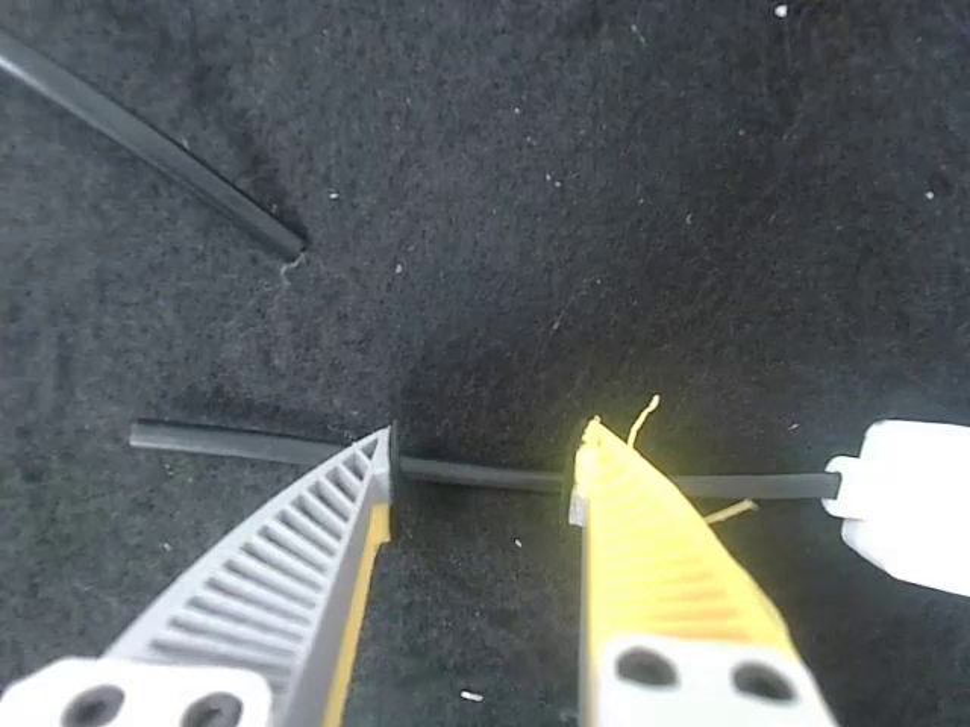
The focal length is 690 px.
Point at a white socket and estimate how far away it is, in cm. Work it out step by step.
Location: (911, 509)
Edge pixels: (895, 420), (895, 577)
Apparent size = 577 - 420 = 157 px
Real size: about 3.0 cm
Depth = focal length * real size / apparent size = 690 * 3.0 / 157 = 13.2 cm
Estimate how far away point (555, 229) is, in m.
0.14
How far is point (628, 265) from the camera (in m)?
0.14
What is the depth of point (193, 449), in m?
0.13
